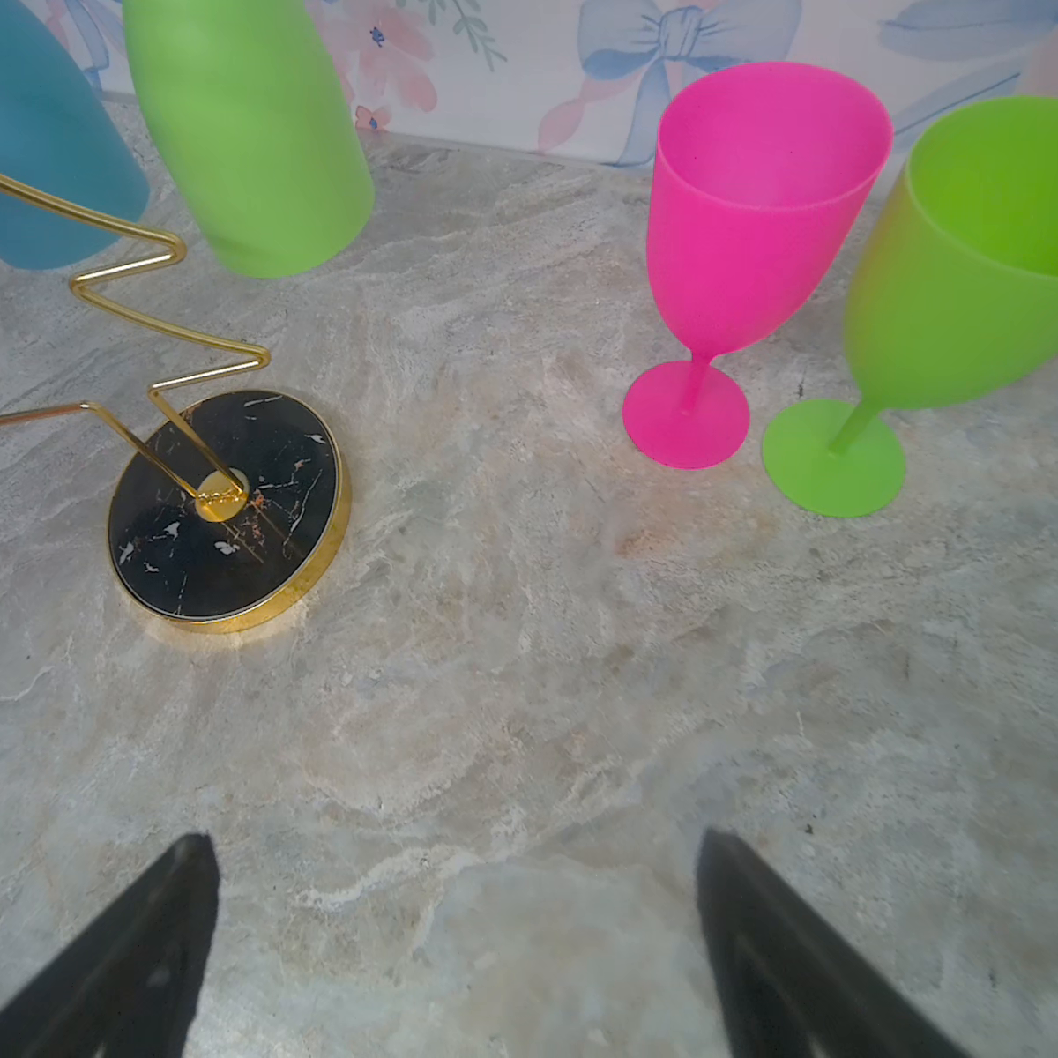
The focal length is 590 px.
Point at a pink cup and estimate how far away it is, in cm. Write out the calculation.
Position in the image: (774, 134)
Opposite edges: (649, 216), (808, 297)
Apparent size = sqrt((808 - 649)**2 + (297 - 216)**2) = 178 px
Actual size ~ 7.2 cm
Depth = focal length * actual size / apparent size = 590 * 7.2 / 178 = 23.9 cm
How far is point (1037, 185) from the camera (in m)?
0.223
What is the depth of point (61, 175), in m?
0.264
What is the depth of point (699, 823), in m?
0.282
